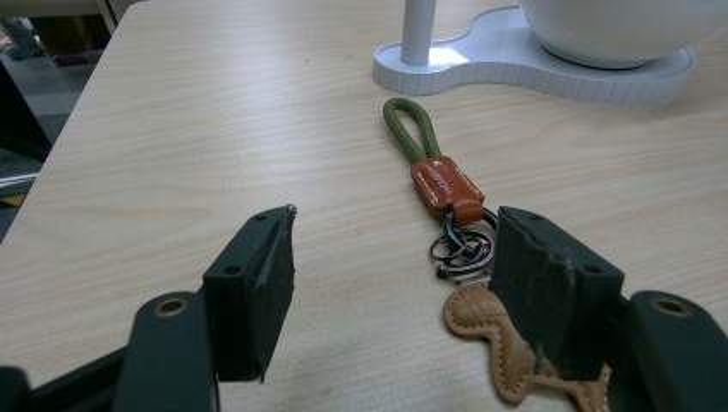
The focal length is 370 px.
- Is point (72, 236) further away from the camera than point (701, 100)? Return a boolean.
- False
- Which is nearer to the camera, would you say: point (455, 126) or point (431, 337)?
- Checking point (455, 126) against point (431, 337), the one with less depth is point (431, 337).
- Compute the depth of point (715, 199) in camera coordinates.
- Relative to the camera, point (715, 199) sits at a depth of 18 cm.
